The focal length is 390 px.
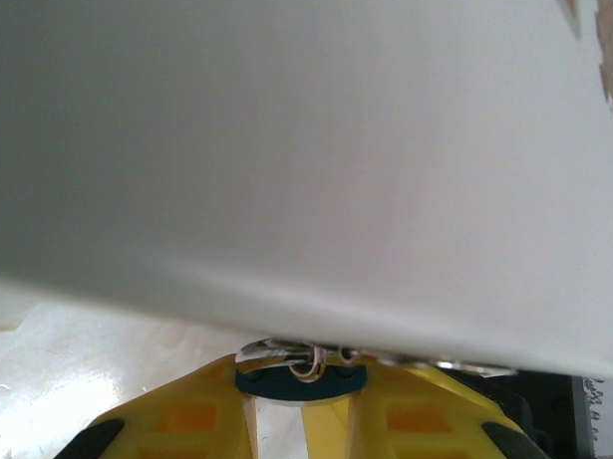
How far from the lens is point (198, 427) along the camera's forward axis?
70mm

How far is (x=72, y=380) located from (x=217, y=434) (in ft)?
0.312

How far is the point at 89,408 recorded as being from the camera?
0.131 metres

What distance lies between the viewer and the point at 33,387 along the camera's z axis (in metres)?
0.118

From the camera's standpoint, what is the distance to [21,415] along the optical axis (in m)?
0.116

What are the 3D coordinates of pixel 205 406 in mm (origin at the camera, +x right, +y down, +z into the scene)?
(-18, 32, 69)

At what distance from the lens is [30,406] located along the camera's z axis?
11.7 centimetres

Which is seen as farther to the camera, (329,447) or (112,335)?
(112,335)

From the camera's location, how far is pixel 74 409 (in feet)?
0.417

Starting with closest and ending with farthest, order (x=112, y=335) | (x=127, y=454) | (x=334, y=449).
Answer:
1. (x=127, y=454)
2. (x=334, y=449)
3. (x=112, y=335)

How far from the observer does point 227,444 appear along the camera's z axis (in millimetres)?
56

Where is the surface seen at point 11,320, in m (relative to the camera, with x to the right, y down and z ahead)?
(-0.087, 0.027, 0.112)

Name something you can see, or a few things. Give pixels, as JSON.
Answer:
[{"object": "padlock", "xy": [302, 381]}, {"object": "silvery shackle", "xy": [276, 352]}]

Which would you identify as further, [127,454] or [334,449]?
[334,449]

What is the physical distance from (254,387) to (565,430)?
4.75 inches

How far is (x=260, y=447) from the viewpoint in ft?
0.650
